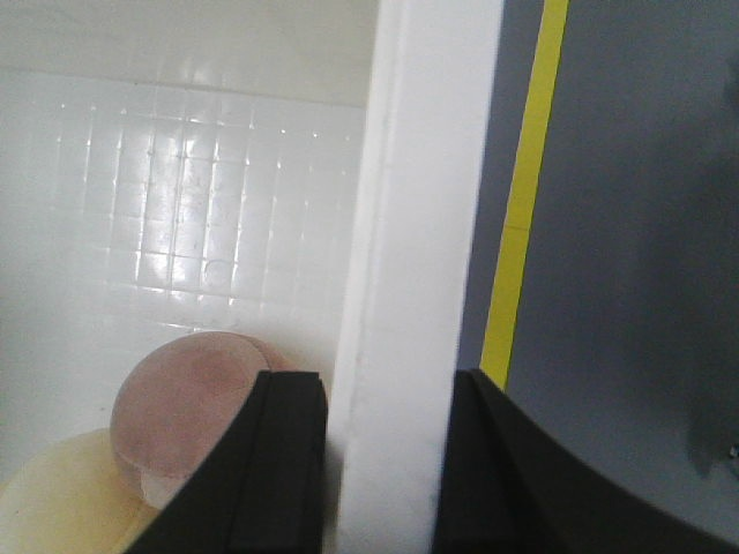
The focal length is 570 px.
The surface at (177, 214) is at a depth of 12.5in.
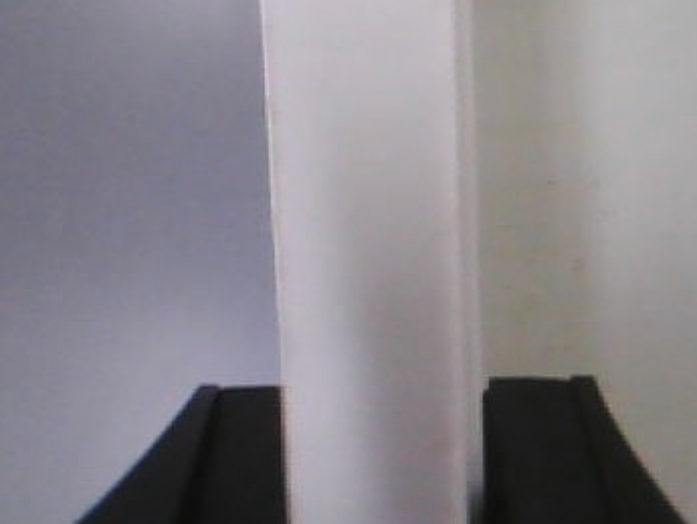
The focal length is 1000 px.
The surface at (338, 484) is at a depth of 3.4in.
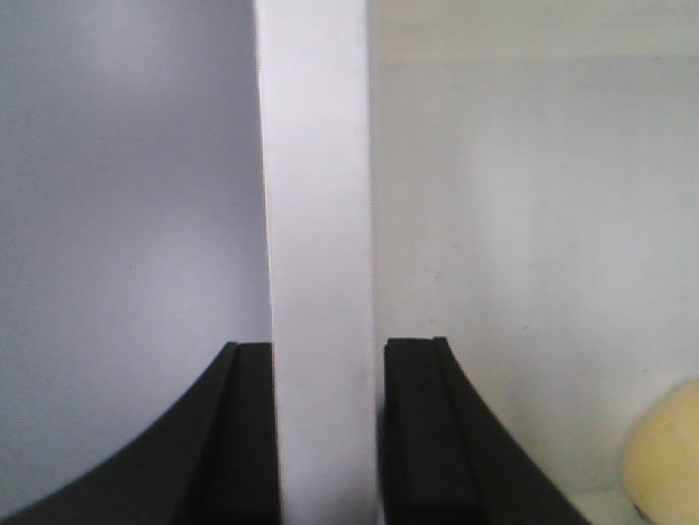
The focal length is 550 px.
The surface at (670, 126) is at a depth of 12.5in.
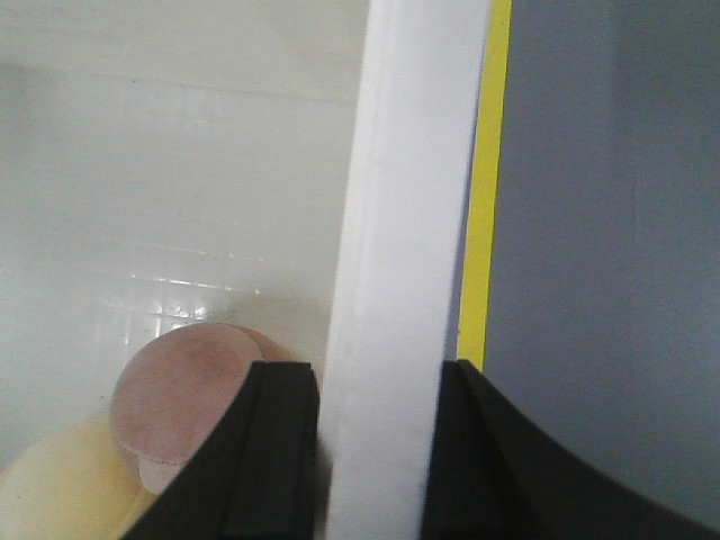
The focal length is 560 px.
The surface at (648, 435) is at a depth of 41.0in.
